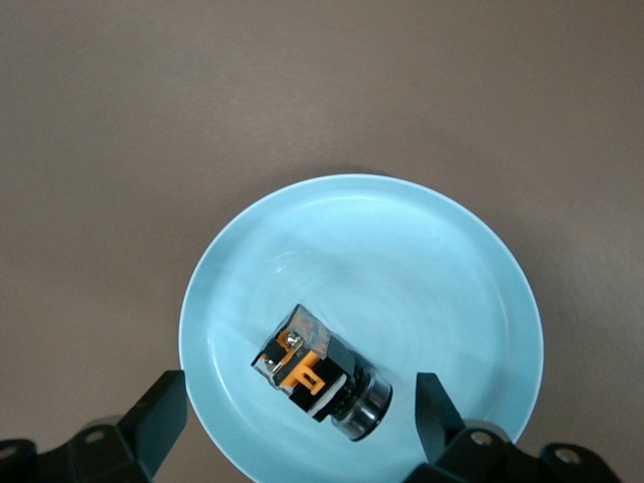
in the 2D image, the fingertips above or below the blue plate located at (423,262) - below
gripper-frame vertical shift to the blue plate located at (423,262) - up by 5.0 cm
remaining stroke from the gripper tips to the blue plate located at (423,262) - 4.4 cm
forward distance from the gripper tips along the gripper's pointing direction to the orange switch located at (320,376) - 2.2 cm
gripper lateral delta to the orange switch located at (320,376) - right by 0.8 cm
